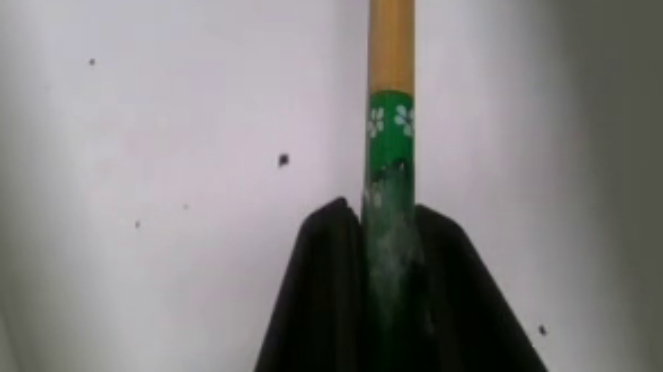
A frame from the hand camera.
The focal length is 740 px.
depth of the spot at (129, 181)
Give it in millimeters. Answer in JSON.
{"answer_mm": 234}
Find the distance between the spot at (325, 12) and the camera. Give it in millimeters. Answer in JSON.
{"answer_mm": 241}
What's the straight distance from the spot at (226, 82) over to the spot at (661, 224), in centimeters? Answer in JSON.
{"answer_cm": 16}
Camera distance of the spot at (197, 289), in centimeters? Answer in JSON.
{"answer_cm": 23}
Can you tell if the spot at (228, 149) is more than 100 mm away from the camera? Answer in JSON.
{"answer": true}
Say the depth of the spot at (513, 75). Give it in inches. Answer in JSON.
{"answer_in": 10}
